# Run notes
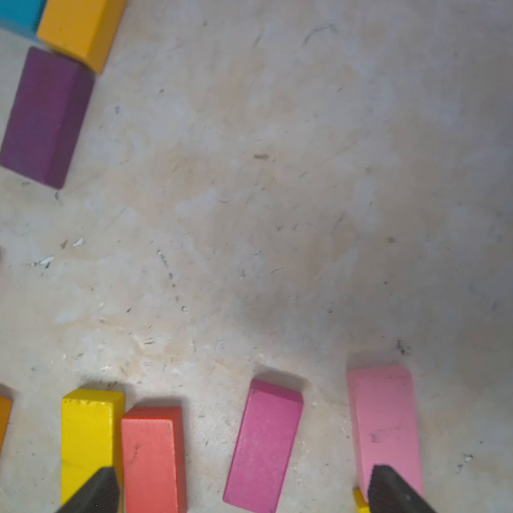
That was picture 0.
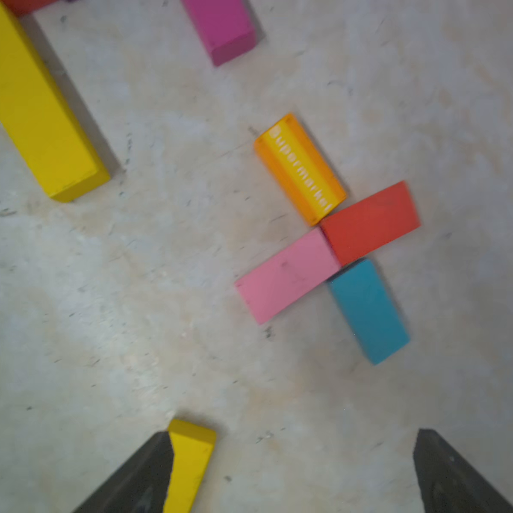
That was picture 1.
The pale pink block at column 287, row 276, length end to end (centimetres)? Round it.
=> 6 cm.
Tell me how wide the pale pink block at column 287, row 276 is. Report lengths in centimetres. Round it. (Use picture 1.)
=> 3 cm.
